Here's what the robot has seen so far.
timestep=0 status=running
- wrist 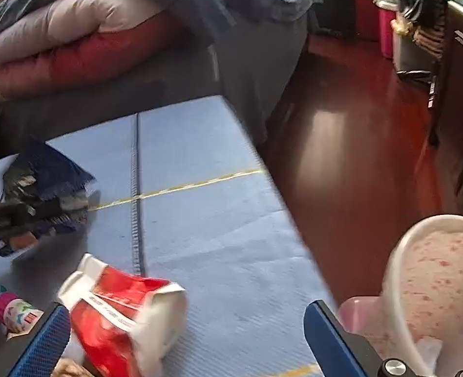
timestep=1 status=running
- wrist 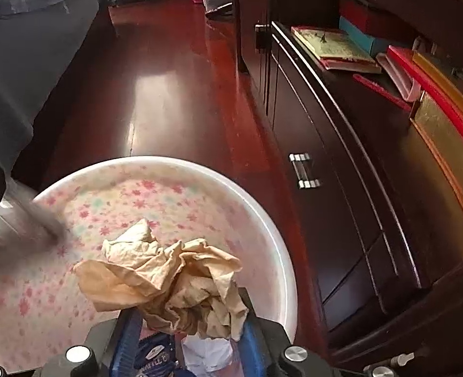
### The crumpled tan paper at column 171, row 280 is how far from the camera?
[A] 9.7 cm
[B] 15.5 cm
A

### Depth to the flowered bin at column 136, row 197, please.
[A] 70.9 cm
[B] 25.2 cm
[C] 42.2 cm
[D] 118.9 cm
B

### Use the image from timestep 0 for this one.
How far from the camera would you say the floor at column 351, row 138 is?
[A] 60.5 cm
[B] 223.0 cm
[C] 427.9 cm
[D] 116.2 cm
D

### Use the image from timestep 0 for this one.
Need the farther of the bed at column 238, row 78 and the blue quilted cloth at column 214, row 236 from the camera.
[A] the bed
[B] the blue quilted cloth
A

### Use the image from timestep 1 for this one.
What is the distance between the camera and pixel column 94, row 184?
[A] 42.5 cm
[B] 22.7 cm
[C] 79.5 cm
B

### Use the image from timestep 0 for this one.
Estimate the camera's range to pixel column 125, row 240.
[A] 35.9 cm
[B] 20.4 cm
B

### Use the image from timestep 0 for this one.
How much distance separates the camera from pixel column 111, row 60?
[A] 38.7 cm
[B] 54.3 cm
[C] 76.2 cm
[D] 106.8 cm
A

